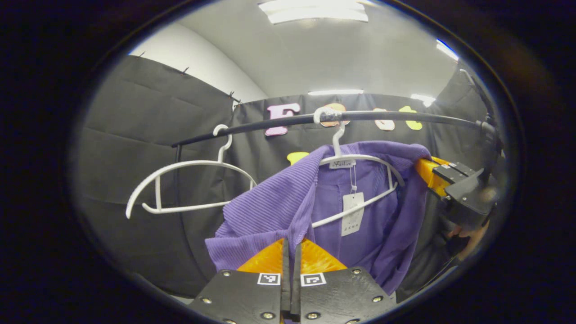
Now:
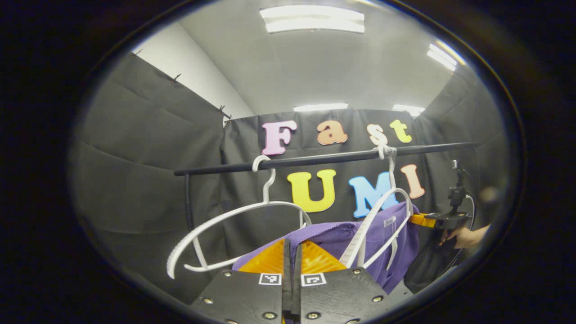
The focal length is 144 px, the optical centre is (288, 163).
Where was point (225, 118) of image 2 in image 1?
[234, 102]
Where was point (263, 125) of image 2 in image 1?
[268, 107]
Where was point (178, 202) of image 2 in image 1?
[185, 177]
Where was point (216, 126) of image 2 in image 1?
[225, 110]
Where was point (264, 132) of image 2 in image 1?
[269, 114]
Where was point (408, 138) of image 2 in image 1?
[418, 125]
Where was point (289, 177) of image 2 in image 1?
[288, 156]
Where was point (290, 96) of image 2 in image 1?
[303, 83]
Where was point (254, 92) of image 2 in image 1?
[267, 78]
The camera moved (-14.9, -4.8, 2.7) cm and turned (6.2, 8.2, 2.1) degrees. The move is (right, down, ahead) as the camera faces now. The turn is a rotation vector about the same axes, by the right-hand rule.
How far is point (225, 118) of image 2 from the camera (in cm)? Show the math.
In image 1: (234, 102)
Lens distortion: too large to triangulate
Estimated depth ≈ 132.5 cm
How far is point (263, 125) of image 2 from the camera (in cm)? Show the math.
In image 1: (268, 107)
Lens distortion: too large to triangulate
Estimated depth ≈ 119.2 cm
